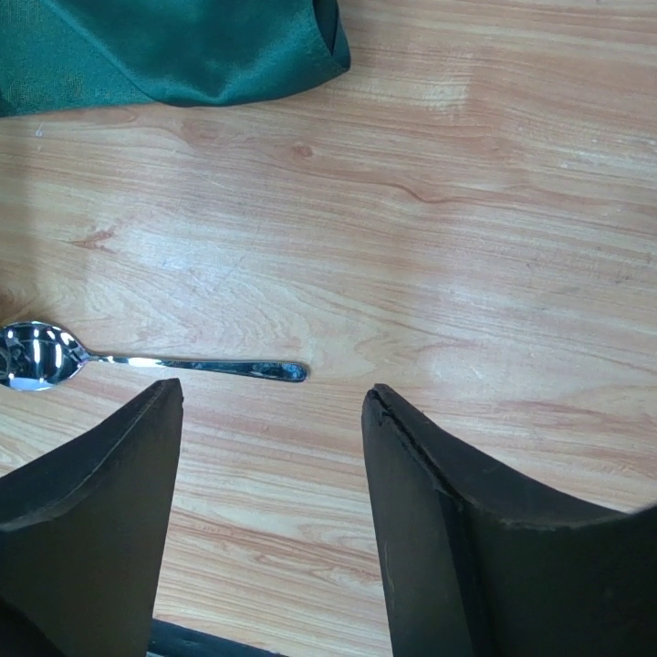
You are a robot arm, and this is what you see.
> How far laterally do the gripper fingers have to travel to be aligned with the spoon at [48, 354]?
12 centimetres to the left
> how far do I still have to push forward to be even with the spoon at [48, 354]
10 centimetres
